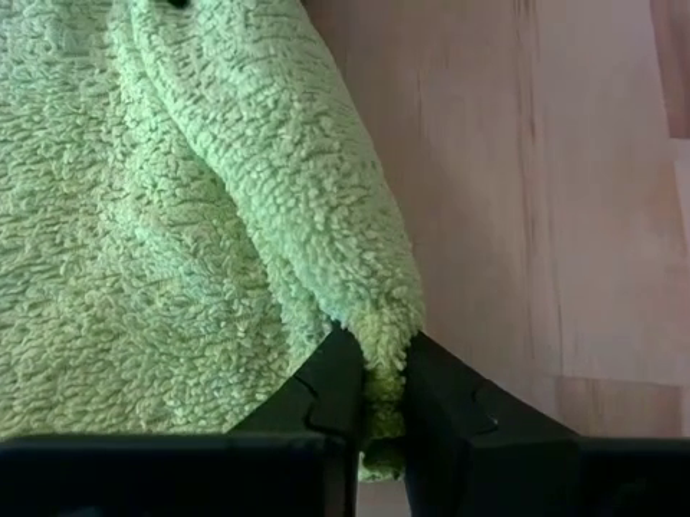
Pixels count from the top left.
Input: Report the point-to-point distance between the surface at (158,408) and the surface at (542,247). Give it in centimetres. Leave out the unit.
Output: 9.8
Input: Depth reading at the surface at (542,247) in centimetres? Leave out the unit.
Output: 11.3
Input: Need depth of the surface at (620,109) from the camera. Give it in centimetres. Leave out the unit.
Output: 12.2
